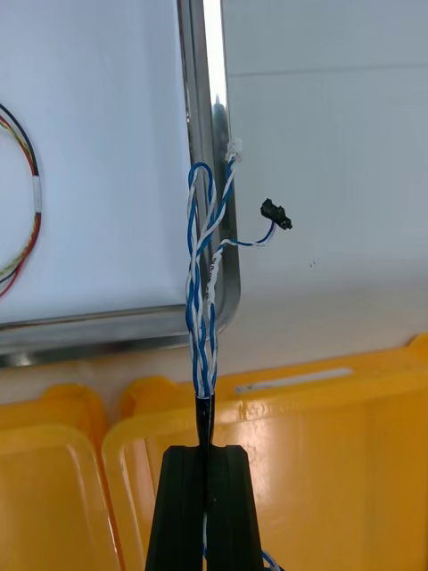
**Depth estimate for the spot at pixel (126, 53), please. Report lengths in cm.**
22.8 cm

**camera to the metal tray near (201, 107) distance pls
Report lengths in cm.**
22.7 cm

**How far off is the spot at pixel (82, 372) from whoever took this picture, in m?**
0.276 m

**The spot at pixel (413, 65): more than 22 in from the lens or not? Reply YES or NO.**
NO

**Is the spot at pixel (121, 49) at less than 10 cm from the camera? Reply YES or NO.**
NO

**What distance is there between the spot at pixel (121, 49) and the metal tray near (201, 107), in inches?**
2.6 in

